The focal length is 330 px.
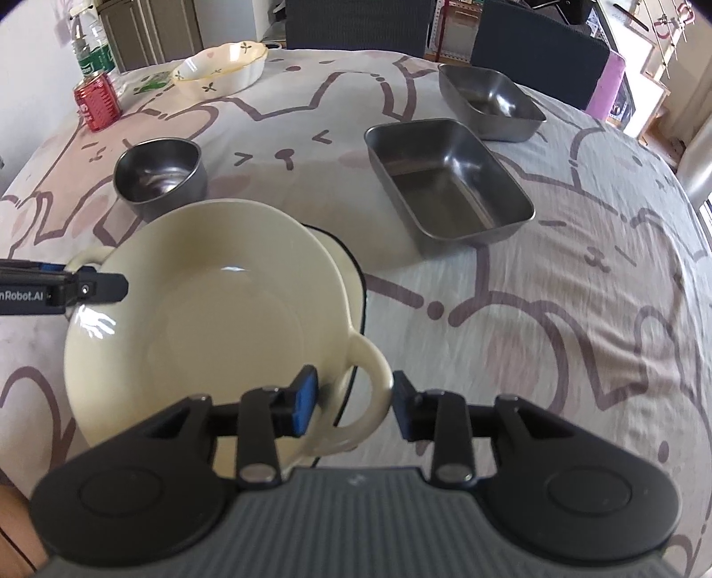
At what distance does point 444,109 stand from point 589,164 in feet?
0.708

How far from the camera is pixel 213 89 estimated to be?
352 millimetres

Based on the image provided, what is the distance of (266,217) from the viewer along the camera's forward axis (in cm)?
17.4

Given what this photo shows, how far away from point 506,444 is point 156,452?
0.259 ft

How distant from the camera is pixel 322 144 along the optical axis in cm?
31.9

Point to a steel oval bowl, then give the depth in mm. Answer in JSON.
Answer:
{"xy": [160, 178], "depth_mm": 289}

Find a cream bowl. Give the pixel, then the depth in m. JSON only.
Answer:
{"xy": [200, 311], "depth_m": 0.185}

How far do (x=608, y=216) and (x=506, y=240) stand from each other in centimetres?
17.1

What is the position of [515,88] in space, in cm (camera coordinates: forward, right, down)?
(33.7, 21.5, -28.7)

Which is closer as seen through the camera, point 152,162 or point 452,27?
point 152,162

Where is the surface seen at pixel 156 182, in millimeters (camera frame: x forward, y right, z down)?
(288, -210, -126)

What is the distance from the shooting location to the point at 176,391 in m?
0.171

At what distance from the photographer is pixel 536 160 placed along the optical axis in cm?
32.9

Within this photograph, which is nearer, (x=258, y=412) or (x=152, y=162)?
(x=258, y=412)

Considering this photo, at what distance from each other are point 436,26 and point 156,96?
1750 mm

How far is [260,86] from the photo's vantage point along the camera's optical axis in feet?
1.264

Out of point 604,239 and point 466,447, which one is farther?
point 604,239

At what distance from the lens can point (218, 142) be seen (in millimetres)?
324

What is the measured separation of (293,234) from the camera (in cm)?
17.0
